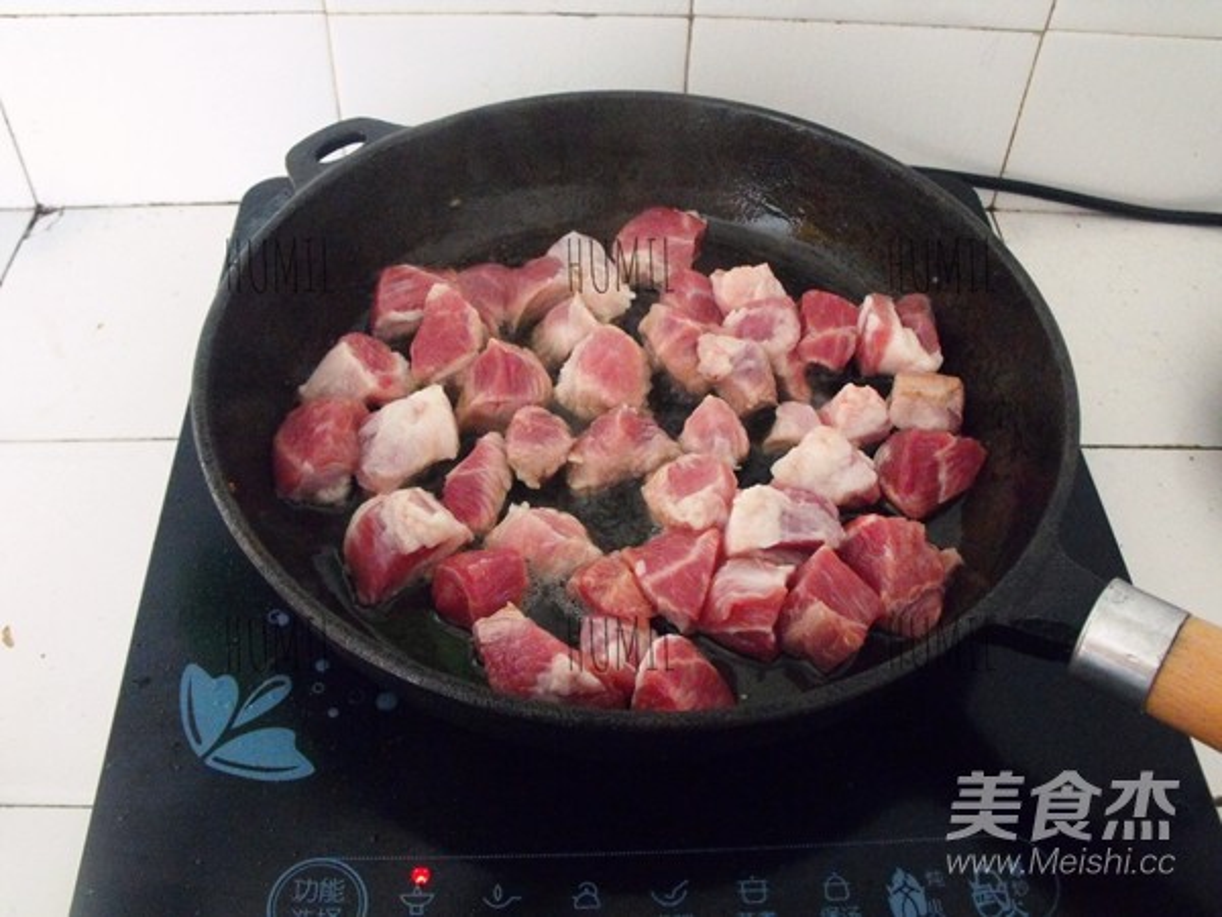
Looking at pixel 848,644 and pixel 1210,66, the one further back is pixel 1210,66.
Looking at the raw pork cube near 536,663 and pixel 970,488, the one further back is pixel 970,488.
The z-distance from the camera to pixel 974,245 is 58.1 centimetres.
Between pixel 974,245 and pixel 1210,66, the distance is 13.5 centimetres.
